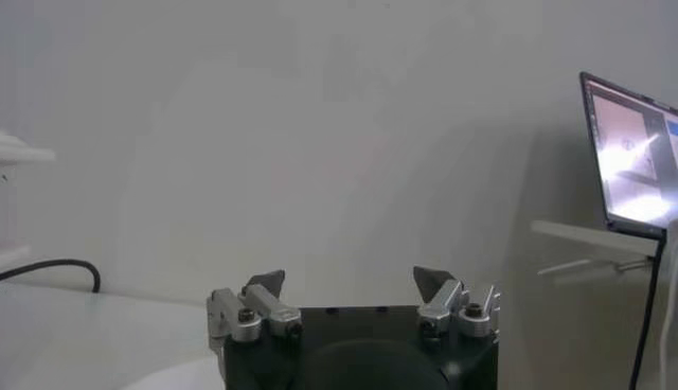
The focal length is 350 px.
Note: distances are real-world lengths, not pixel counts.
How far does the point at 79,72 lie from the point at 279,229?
1.080 feet

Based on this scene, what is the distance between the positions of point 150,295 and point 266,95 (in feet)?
1.048

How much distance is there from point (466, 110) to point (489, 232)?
0.685 feet

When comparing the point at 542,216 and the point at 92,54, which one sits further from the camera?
the point at 542,216

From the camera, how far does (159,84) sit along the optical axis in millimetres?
466

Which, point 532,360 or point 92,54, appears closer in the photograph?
point 92,54

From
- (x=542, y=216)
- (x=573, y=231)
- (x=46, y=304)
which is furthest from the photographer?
(x=542, y=216)

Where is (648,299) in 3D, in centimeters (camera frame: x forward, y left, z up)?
(34.7, -30.8, -9.8)

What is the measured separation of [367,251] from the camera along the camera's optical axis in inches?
21.40

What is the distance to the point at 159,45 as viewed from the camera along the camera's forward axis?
0.465 metres

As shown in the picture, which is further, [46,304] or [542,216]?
[542,216]

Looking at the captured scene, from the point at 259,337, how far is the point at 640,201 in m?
0.596

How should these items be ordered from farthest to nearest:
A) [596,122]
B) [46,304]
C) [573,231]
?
[596,122] > [573,231] > [46,304]

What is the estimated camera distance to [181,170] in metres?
0.476

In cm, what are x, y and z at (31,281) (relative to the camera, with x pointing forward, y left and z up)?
(44.3, 39.7, -10.2)

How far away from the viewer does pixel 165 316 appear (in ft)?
1.426

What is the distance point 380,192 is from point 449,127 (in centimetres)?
15.7

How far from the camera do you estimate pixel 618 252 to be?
1.354ft

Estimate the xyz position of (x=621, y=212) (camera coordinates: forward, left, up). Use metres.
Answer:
(0.482, -0.391, -0.015)

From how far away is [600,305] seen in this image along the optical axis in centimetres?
65.9

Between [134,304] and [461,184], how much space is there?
20.01 inches

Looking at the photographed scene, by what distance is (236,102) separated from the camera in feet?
1.603

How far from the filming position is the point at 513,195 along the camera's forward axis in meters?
0.601
